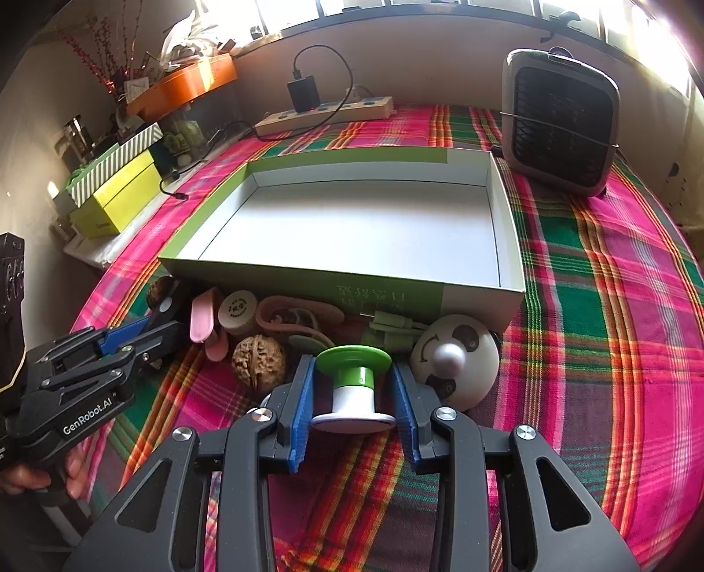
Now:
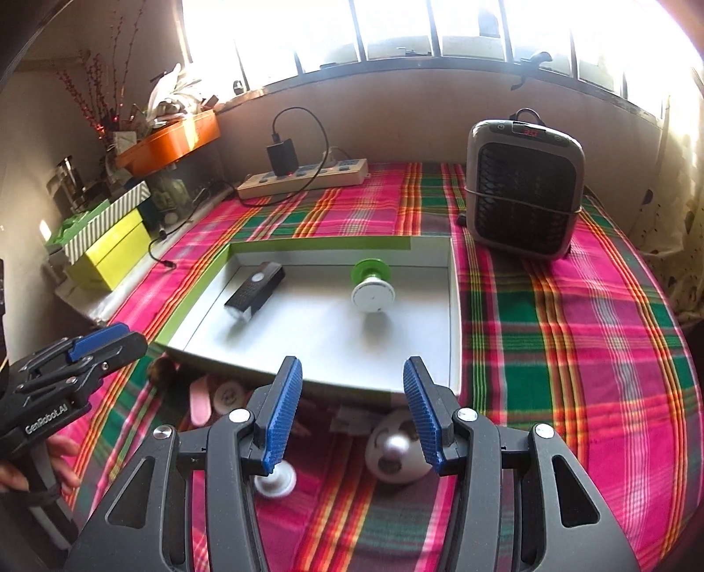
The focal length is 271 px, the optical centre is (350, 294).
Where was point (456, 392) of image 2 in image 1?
[521, 289]
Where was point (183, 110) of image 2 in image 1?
[198, 52]
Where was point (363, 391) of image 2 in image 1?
[409, 284]
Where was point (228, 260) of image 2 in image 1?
[244, 179]
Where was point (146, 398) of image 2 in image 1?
hidden
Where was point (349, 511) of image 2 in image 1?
[383, 453]
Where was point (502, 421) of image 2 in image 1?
[558, 345]
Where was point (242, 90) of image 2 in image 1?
[260, 35]
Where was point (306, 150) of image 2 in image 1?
[328, 88]
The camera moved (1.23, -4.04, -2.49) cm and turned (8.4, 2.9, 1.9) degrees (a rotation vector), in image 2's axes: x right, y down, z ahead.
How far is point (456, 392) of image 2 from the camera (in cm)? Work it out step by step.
In image 1: (521, 289)
Lens distortion: too large to triangulate
Estimated depth ≈ 12.6 cm
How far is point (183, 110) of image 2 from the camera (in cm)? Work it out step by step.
In image 1: (198, 52)
Lens distortion: too large to triangulate
Estimated depth ≈ 36.8 cm
